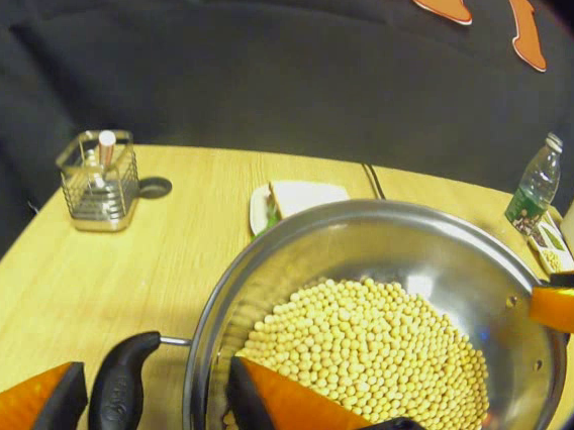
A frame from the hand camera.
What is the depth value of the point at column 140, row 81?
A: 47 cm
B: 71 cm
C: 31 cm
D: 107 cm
A

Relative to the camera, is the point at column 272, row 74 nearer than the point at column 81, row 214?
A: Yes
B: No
B

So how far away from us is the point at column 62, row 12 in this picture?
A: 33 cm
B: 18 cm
A

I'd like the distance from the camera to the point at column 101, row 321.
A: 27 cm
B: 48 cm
A

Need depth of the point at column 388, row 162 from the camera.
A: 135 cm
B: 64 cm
B

